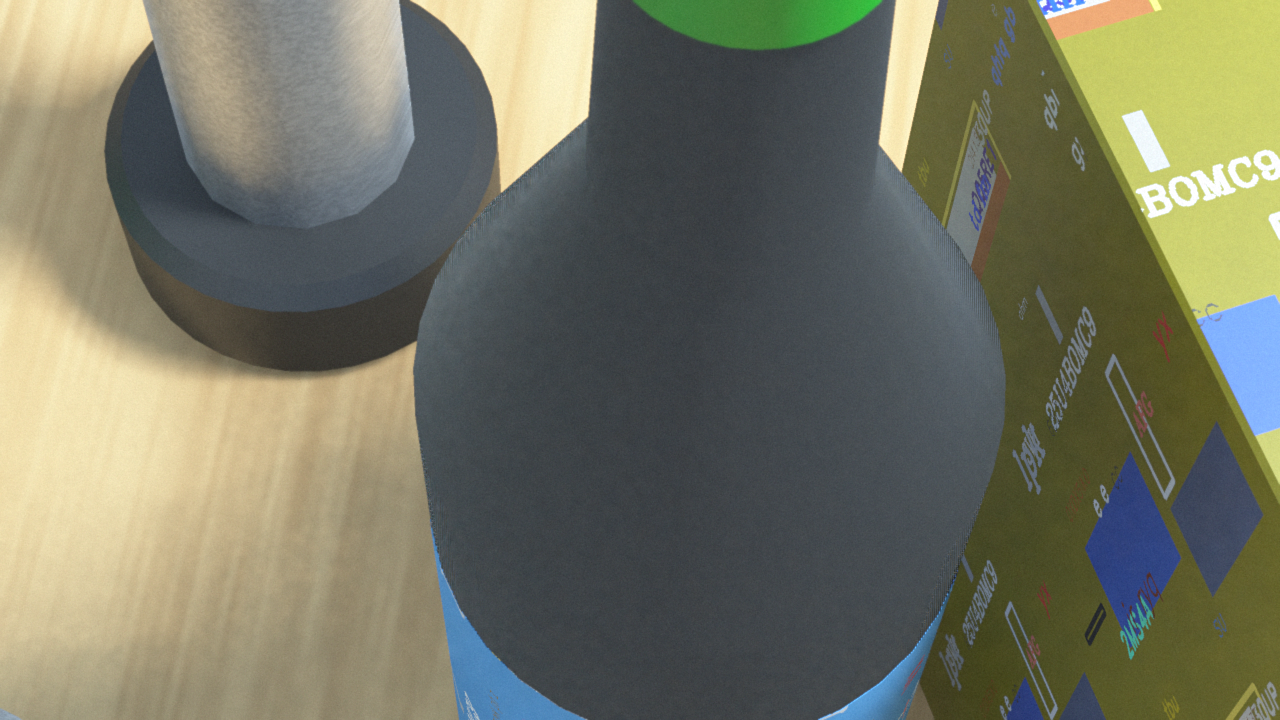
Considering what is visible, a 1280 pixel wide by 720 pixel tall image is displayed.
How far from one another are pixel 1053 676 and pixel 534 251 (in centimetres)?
15.8

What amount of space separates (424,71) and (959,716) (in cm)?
17.0

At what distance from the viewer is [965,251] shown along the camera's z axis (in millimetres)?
389

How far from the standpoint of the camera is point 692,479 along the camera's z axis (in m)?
0.290

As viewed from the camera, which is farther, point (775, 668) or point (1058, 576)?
point (1058, 576)

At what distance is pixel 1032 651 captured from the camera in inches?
16.46

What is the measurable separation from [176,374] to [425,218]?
6.6 centimetres

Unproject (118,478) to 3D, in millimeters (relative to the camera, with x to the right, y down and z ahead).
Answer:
(-107, 24, 519)

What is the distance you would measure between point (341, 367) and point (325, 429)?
0.013 metres

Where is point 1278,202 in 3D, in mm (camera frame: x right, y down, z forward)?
(80, -20, 317)

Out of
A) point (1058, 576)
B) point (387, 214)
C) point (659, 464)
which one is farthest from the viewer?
point (387, 214)

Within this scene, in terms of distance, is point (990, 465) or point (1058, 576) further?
point (1058, 576)

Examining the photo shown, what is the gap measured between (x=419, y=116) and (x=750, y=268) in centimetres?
26.0

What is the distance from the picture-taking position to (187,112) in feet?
1.575

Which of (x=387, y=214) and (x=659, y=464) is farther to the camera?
(x=387, y=214)

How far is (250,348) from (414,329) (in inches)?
1.33

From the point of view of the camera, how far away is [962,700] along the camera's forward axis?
0.473 m

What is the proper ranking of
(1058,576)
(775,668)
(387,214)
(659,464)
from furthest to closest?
(387,214)
(1058,576)
(775,668)
(659,464)

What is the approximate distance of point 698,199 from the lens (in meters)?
0.256

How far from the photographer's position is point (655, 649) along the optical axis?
309mm

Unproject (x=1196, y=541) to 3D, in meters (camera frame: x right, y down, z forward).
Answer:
(0.072, 0.024, 0.330)

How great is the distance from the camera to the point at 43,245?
543 mm

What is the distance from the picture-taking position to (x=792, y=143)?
247mm
